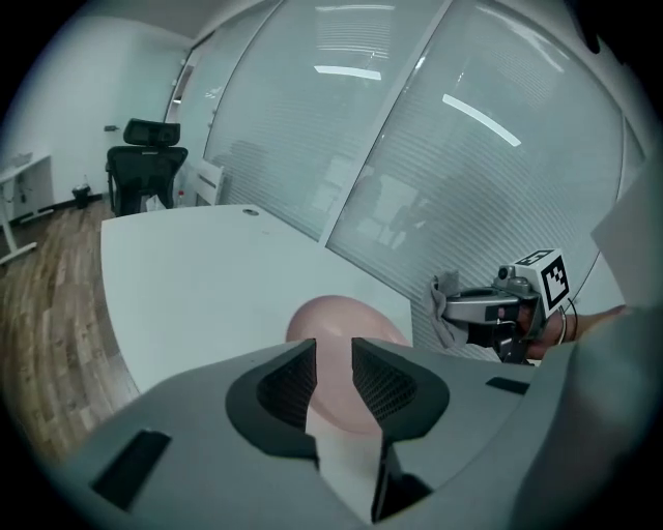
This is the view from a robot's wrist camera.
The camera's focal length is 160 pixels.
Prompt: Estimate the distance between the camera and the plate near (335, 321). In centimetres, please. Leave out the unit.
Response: 30

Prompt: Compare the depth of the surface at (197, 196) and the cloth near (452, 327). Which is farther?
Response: surface at (197, 196)

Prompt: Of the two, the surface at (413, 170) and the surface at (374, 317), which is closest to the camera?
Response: surface at (374, 317)

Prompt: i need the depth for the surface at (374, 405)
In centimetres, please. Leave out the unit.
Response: 8

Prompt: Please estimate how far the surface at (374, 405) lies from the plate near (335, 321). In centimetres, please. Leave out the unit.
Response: 22

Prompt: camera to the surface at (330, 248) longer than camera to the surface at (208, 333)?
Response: Yes.

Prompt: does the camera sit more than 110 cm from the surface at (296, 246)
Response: No.

